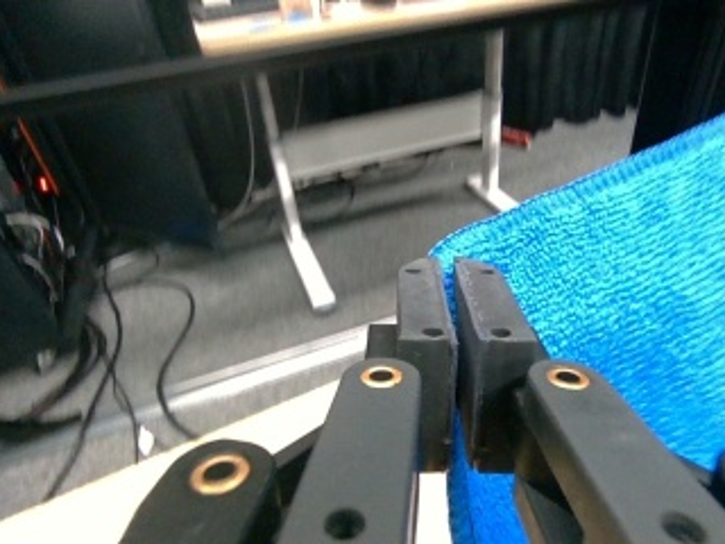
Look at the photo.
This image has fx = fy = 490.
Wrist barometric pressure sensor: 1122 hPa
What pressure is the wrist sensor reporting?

The wrist sensor is reporting a pressure of 1122 hPa.

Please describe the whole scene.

A dark gripper with two fingers is held over the edge of a pale surface, next to a bright blue textured fabric. Beyond it is a grey carpeted floor with loose black cables on the left. A desk with metal legs stands in the background in front of dark curtains.

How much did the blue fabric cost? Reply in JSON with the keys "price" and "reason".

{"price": null, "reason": "The photo doesn't show what the fabric cost."}

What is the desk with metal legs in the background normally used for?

A desk is normally used as a surface for working and for holding things such as computers and papers.

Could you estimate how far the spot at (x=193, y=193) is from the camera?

Approx. 1.40 m.

